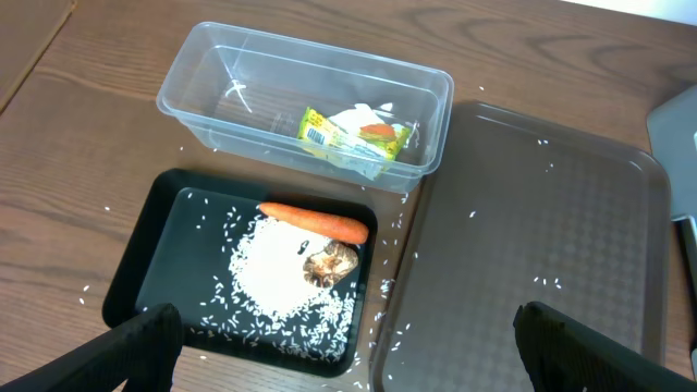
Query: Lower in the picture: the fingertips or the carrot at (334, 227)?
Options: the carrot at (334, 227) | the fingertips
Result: the fingertips
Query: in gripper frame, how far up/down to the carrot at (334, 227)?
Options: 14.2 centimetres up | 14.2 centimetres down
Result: 14.2 centimetres down
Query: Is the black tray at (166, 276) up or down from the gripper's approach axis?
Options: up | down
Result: down
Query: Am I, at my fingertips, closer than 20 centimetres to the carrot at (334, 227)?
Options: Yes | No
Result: No
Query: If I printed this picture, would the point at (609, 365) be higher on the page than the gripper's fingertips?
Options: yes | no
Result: no
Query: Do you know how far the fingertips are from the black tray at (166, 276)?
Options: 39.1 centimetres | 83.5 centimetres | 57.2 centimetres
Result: 39.1 centimetres
